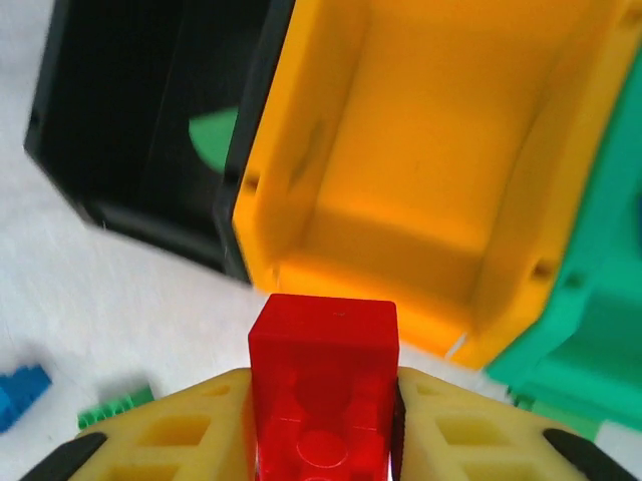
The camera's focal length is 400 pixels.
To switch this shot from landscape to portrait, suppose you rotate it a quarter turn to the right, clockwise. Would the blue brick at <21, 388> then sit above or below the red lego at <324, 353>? Above.
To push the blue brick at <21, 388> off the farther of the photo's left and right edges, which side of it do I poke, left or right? Left.
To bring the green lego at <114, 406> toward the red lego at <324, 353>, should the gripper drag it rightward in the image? Yes.
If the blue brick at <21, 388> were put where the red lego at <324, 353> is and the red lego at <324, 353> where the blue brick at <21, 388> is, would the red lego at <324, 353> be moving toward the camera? No.
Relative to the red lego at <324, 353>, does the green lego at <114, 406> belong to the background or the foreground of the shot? The background.
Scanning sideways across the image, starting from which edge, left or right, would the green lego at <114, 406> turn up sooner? Left.
